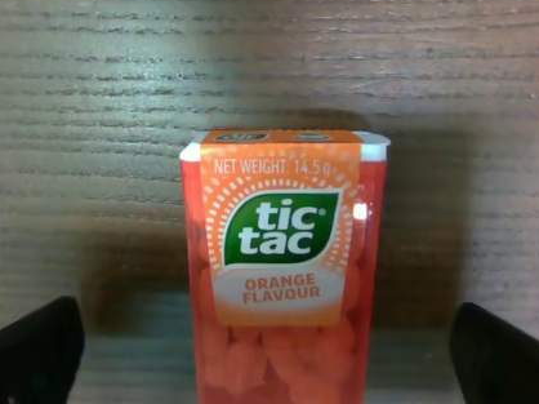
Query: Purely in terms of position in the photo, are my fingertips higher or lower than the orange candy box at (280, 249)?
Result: lower
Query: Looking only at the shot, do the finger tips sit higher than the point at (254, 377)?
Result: yes
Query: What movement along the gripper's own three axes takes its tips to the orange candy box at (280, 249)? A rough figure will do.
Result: right: 0 cm, up: 3 cm and back: 1 cm
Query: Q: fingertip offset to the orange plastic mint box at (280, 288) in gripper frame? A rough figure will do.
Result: right: 0 cm, up: 2 cm and back: 1 cm
